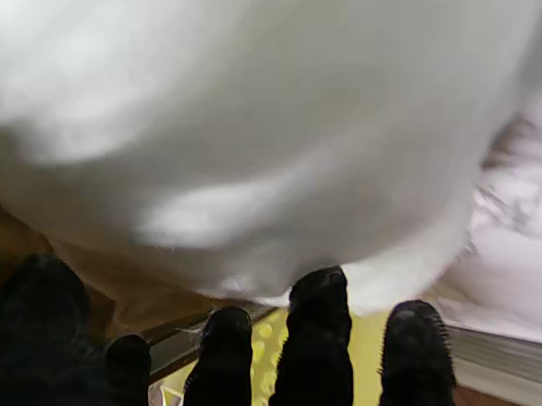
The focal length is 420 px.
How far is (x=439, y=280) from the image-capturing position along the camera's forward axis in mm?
375

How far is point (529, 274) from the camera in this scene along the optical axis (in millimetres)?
312

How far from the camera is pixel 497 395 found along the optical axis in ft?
1.43

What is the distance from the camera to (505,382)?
440 millimetres

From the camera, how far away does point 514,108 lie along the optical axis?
0.613 ft

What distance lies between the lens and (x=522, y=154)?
0.698ft

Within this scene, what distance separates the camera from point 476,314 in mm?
414

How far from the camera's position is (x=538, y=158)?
212 millimetres
